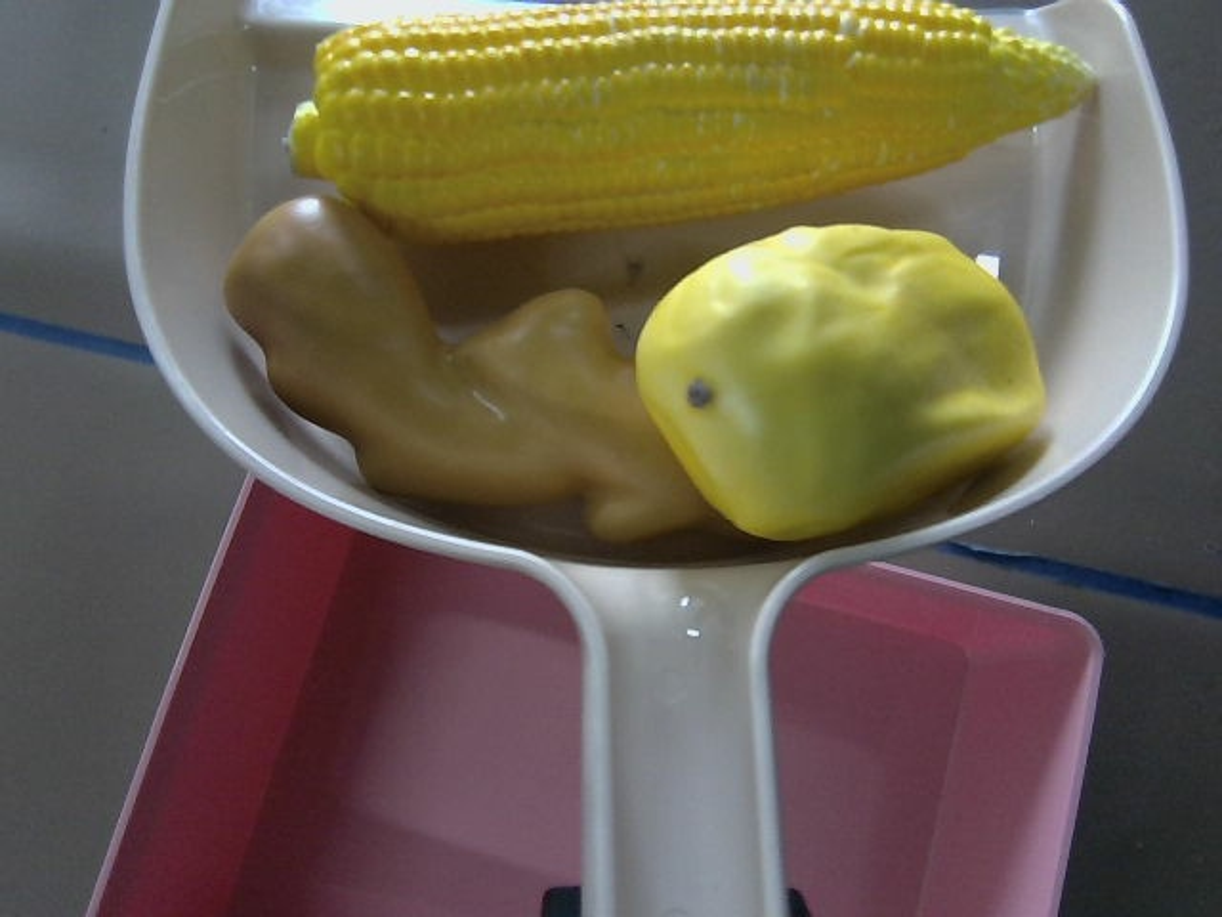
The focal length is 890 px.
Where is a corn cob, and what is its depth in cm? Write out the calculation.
Location: (621, 113)
Endpoints: (288, 141), (1087, 70)
Size in pixels = √((1087 − 288)² + (141 − 70)²) = 802 px
True size ≈ 17.9 cm
Depth = focal length × true size ÷ size in pixels = 890 × 17.9 ÷ 802 = 19.9 cm
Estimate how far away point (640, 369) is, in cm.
16.8
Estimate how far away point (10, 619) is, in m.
0.43
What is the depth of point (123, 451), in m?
0.44
